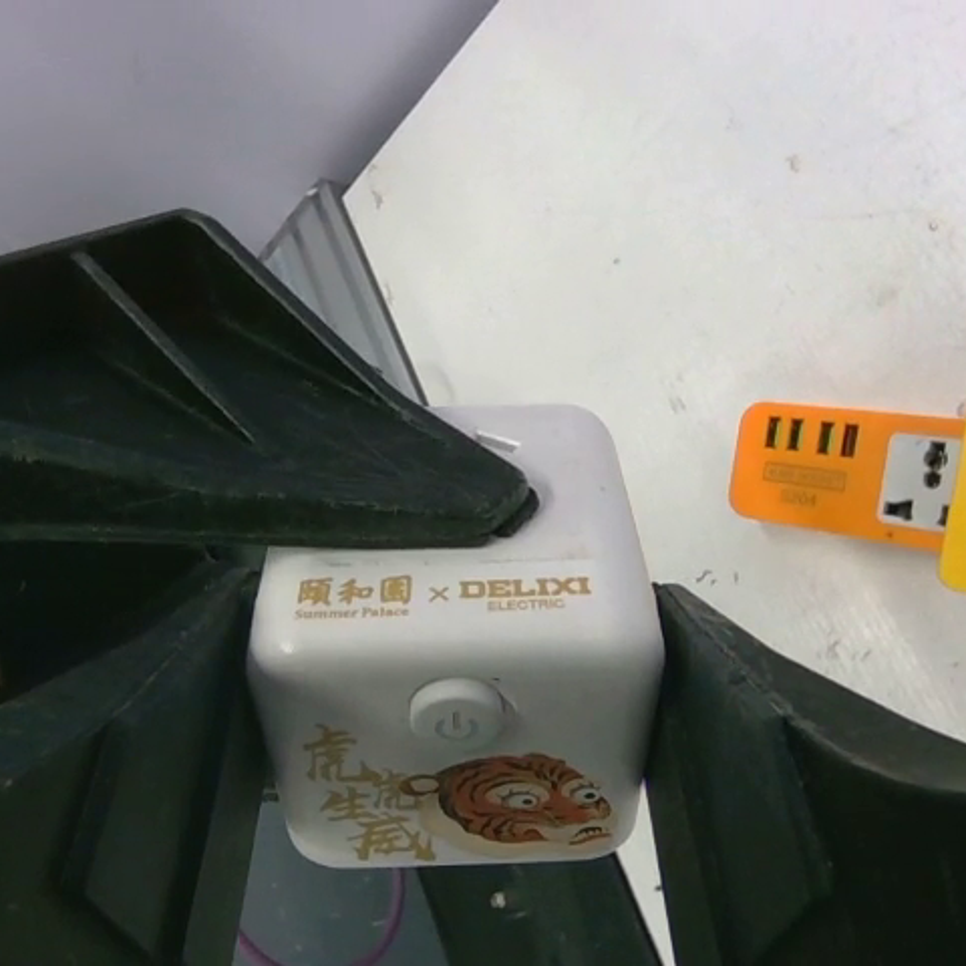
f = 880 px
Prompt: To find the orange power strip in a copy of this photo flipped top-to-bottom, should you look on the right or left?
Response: right

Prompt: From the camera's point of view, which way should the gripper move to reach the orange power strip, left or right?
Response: right

